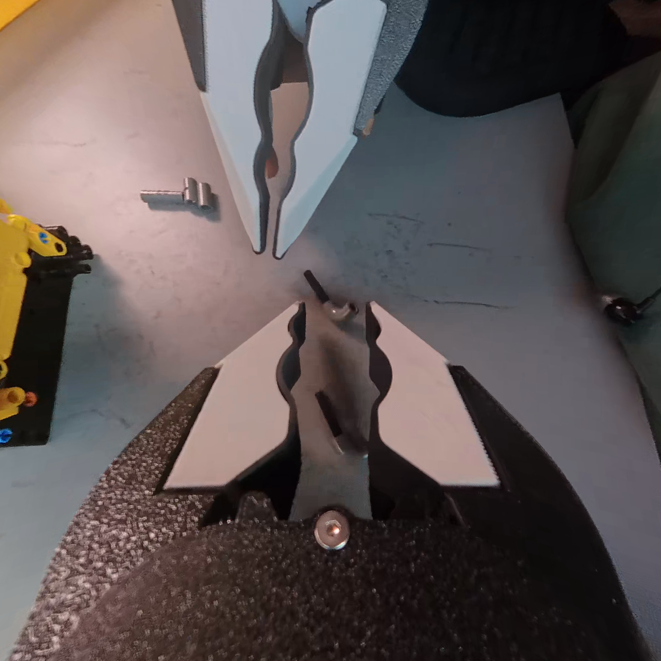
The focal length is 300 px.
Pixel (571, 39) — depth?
The camera is 205 millimetres from pixel (571, 39).
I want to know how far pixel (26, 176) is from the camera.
Depth: 194 millimetres.
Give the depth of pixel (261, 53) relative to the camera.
Pixel (261, 53) sits about 116 millimetres away.
